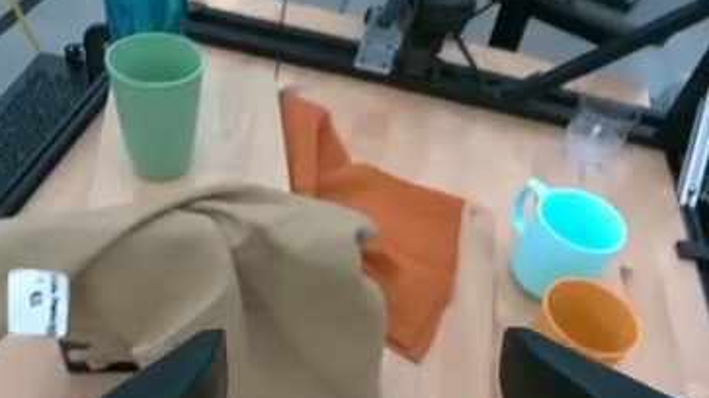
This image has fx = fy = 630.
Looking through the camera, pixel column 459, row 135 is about 84.7 centimeters away.
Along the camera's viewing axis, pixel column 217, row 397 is 9.3 centimeters out.
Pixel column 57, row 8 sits 257.0 centimeters from the camera.
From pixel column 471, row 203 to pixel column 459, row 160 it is 7.6 centimeters.
